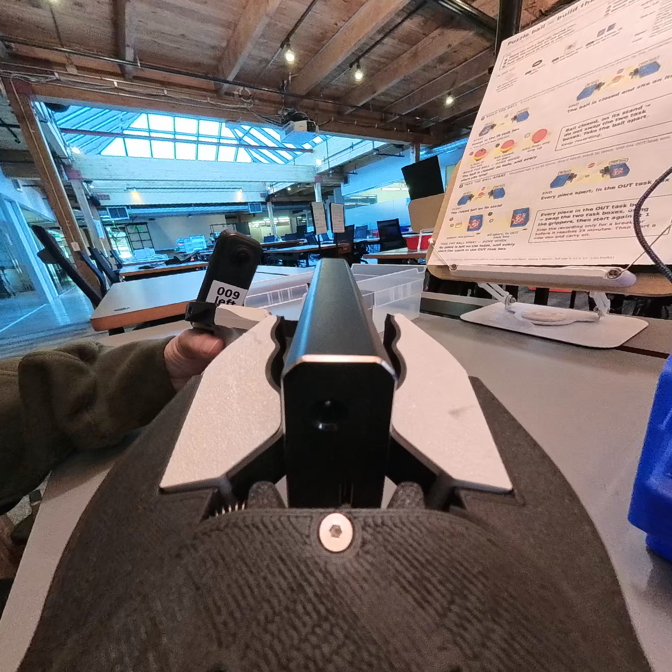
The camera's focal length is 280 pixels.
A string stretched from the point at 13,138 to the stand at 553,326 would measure 7.73 m.
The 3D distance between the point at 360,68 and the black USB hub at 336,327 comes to 6.27 m.
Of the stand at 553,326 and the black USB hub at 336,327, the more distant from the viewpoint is the stand.
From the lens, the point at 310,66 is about 4.41 m away.
